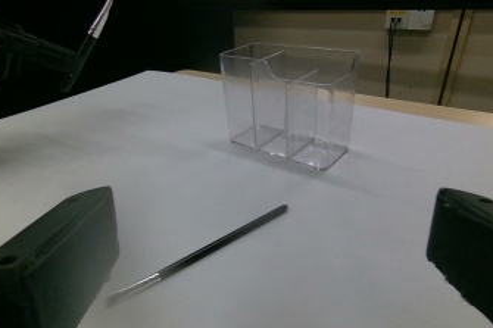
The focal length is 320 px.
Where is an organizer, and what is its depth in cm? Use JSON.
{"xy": [289, 84], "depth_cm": 28.6}
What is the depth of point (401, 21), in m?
1.28
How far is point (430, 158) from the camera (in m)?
0.31
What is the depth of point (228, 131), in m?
0.37
